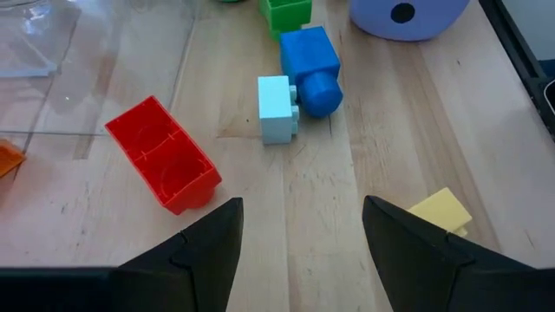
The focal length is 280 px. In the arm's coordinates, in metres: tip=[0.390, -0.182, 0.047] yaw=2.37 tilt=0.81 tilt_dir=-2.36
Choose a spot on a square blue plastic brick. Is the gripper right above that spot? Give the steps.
Square blue plastic brick: at (278, 109)
Where the gripper would land: (296, 237)
Offset right in the image: about -0.010 m
Offset up in the image: about 0.068 m
Image right, in the arm's axes = (cos(yaw), sin(yaw)) = (cos(2.37), sin(2.37)) = (-0.717, 0.697)
Image up, in the arm's axes = (-sin(yaw), cos(yaw)) = (-0.697, -0.717)
Move = offset right * image right + offset up * image up = -0.010 * (-0.717, 0.697) + 0.068 * (-0.697, -0.717) = (-0.040, -0.056) m
New position = tip + move = (0.390, -0.182) + (-0.040, -0.056) = (0.350, -0.238) m
Distance to move = sqrt((-0.040)^2 + (-0.056)^2) = 0.069 m
Lined up (within 0.02 m)? 0.069 >= 0.02, so no
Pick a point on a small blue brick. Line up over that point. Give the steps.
Small blue brick: at (310, 66)
Where the gripper would land: (296, 237)
Offset right in the image: about 0.011 m
Offset up in the image: about 0.102 m
Image right, in the arm's axes = (cos(yaw), sin(yaw)) = (cos(2.37), sin(2.37)) = (-0.717, 0.697)
Image up, in the arm's axes = (-sin(yaw), cos(yaw)) = (-0.697, -0.717)
Move = offset right * image right + offset up * image up = 0.011 * (-0.717, 0.697) + 0.102 * (-0.697, -0.717) = (-0.079, -0.065) m
New position = tip + move = (0.390, -0.182) + (-0.079, -0.065) = (0.311, -0.247) m
Distance to move = sqrt((-0.079)^2 + (-0.065)^2) = 0.102 m
Lined up before the move (within 0.02 m)? 0.102 >= 0.02, so no
